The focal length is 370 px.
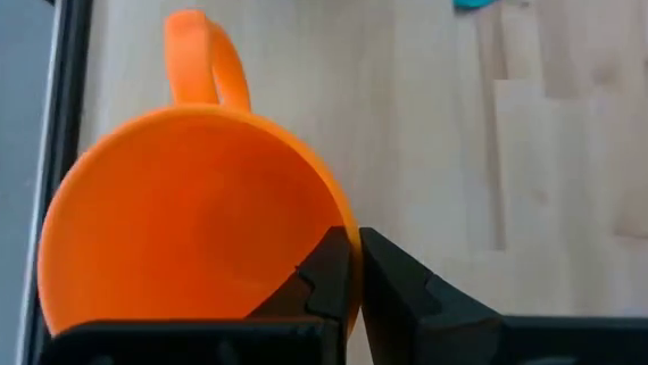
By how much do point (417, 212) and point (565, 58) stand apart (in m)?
0.27

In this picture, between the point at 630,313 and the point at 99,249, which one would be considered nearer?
the point at 99,249

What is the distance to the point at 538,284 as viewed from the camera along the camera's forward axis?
31.2 centimetres

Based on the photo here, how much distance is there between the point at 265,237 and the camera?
0.463ft

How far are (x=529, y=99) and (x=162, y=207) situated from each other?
33.1cm

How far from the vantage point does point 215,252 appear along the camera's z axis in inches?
5.52

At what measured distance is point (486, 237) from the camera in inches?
12.64

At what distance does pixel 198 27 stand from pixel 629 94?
38.0cm

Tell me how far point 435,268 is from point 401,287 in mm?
119

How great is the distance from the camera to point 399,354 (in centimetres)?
6.6

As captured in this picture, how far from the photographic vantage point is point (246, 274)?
0.14 m

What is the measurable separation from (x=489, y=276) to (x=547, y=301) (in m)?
0.05

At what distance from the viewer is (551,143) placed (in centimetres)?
32.8

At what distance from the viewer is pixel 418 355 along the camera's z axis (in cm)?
5.7

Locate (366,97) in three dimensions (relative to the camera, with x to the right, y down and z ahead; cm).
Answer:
(2.2, -4.5, 19.2)

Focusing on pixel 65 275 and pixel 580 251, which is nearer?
pixel 65 275

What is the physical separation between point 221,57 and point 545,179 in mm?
305

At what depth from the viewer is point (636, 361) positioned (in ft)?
0.12

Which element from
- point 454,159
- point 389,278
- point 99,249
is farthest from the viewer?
point 454,159

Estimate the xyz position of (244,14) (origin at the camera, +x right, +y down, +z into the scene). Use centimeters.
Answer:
(-4.5, -9.5, 20.5)

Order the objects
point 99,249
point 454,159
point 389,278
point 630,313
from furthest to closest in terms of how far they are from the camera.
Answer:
point 630,313 → point 454,159 → point 99,249 → point 389,278

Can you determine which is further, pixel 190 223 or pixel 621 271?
pixel 621 271

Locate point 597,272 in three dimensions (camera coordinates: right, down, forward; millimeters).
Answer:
(229, 75, 310)
